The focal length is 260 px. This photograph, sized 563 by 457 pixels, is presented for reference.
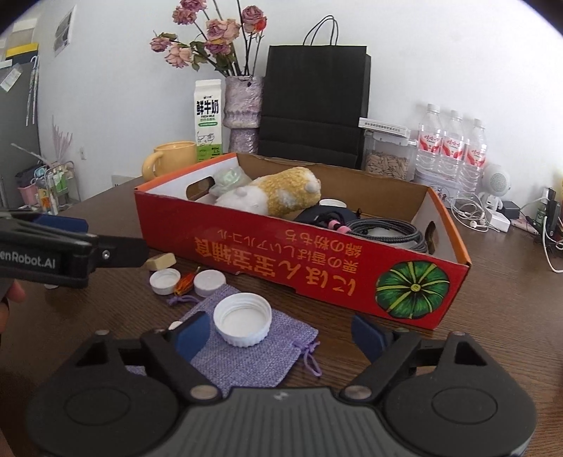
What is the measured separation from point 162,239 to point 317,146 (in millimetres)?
444

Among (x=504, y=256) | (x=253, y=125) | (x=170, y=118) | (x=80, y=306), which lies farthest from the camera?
(x=170, y=118)

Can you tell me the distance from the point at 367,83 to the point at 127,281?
1.952 feet

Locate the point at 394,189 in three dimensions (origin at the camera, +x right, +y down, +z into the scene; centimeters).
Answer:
(16.8, -9.7, 35.8)

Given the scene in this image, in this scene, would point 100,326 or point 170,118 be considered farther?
point 170,118

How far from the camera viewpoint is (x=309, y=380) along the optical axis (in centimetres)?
15.8

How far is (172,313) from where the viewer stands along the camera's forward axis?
20.2 centimetres

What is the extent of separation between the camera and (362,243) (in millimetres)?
180

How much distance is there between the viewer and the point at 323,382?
0.16 m

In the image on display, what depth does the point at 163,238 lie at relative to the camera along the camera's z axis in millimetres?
263

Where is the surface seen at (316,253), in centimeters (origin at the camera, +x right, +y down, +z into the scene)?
(2.7, 0.0, 20.0)

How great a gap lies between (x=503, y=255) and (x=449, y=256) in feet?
0.89

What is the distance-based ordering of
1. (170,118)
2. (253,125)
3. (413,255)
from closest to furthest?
(413,255), (253,125), (170,118)

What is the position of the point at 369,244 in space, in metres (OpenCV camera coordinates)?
(0.062, -0.006, 0.178)

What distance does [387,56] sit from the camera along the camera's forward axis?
477mm

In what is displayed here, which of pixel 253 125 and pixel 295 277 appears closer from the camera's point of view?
pixel 295 277

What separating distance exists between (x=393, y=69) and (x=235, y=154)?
467 millimetres

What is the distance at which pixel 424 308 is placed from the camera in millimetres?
187

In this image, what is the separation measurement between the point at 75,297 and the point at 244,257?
0.18 meters

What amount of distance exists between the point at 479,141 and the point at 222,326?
668mm

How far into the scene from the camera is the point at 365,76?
0.45 m

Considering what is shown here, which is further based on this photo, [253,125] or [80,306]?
[253,125]

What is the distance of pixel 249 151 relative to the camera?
669 mm
